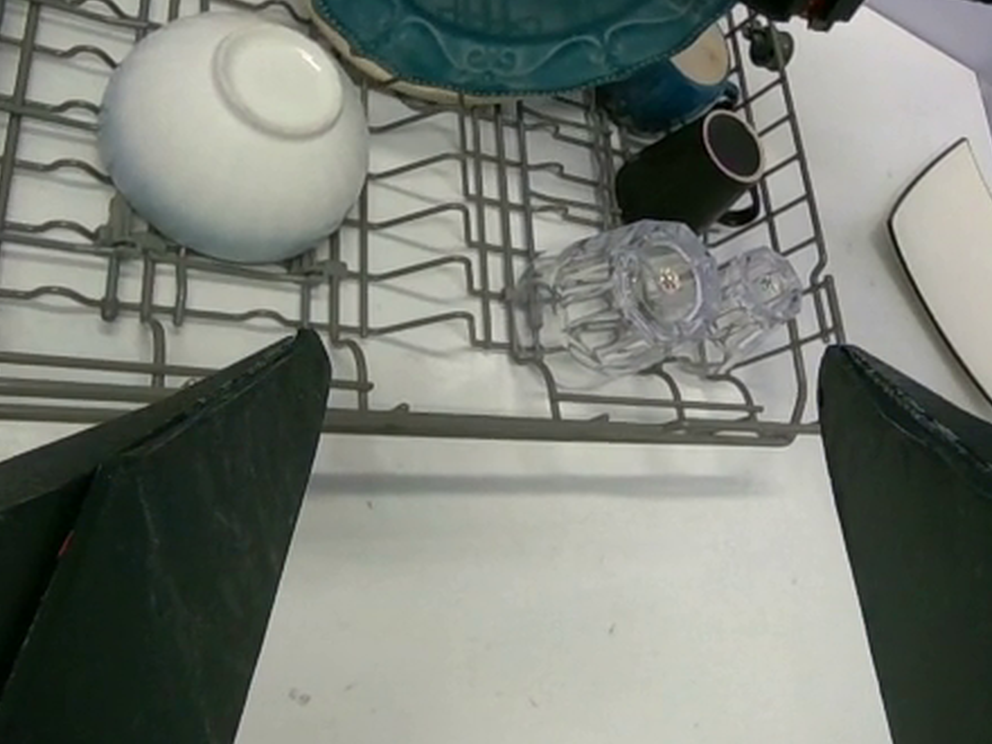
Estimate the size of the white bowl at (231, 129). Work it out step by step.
True size ≈ 10.8 cm
Opposite edges: (112, 83), (358, 189)
Apparent size = √((358 − 112)² + (189 − 83)²) = 268 px
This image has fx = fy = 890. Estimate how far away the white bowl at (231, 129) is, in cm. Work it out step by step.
Depth = focal length × true size ÷ apparent size = 890 × 10.8 ÷ 268 = 35.9 cm
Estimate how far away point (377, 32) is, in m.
0.433
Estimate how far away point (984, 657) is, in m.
0.085
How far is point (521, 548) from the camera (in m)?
0.450
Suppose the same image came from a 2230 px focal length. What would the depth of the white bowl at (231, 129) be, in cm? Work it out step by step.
Depth = focal length × true size ÷ apparent size = 2230 × 10.8 ÷ 268 = 89.9 cm
